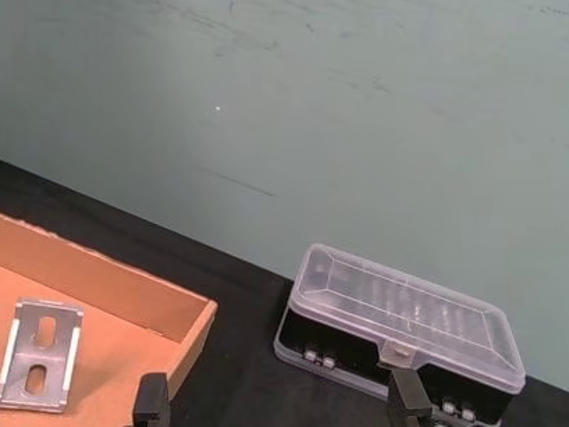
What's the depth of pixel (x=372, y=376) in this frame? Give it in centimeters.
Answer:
Approximately 36.8 cm.
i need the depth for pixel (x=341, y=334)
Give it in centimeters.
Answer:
Close to 35.9 cm.
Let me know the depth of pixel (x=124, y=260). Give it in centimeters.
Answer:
42.0 cm or so.
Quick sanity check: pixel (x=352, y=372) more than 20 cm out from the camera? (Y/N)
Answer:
Y
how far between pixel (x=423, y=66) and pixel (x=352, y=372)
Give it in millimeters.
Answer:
About 397 mm.
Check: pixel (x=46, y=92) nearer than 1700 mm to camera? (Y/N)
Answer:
Y
